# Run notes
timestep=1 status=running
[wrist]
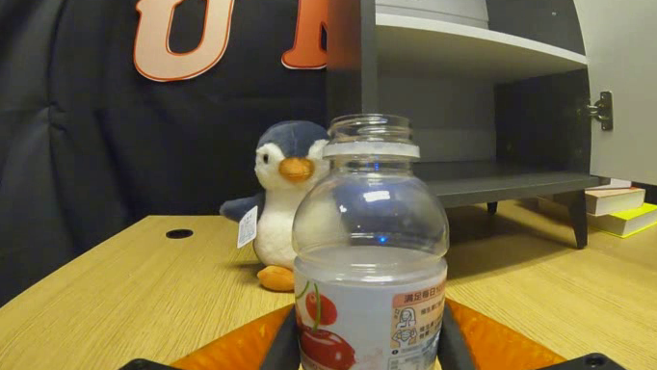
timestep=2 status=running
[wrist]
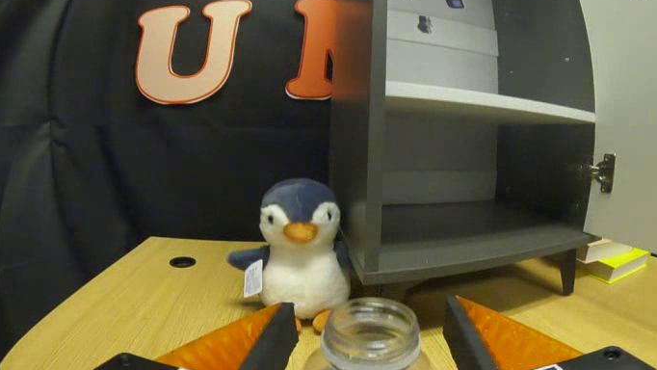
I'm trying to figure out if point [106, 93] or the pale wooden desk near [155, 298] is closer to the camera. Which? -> the pale wooden desk near [155, 298]
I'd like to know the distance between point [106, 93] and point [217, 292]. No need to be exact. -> roughly 64 cm
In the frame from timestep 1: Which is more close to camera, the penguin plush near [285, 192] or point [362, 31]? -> point [362, 31]
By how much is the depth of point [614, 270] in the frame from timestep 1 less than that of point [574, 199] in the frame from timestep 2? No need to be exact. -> 9 cm
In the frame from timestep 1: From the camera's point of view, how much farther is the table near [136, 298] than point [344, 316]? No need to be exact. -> roughly 22 cm
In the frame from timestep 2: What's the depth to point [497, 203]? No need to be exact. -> roughly 54 cm
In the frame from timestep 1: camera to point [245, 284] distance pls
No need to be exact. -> roughly 37 cm
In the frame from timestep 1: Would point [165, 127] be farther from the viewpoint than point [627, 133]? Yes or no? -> yes
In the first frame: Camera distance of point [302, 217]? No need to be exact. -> roughly 11 cm
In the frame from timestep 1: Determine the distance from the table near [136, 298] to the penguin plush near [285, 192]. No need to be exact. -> roughly 25 cm
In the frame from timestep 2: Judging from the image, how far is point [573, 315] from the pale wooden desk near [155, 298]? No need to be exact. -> roughly 65 cm
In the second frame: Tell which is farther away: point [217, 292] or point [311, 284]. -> point [217, 292]
